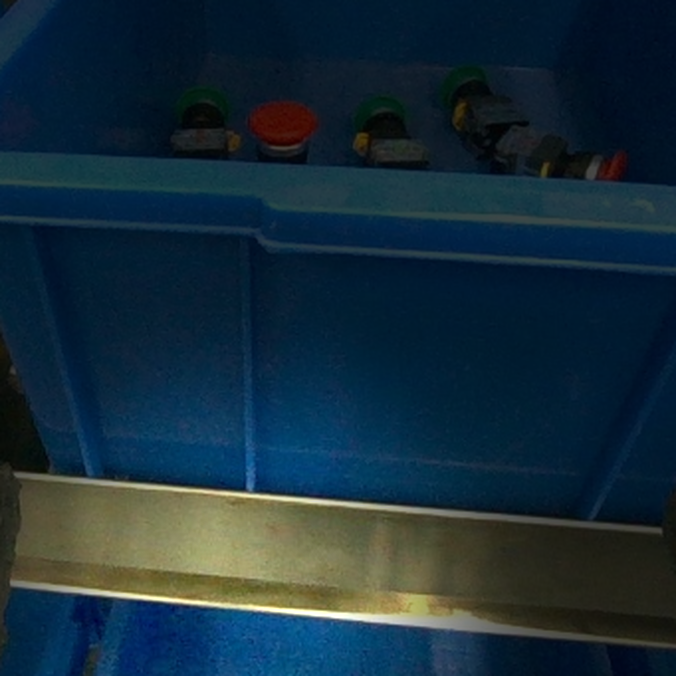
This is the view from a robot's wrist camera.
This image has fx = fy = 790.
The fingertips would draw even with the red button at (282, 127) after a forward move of 42.7 centimeters.
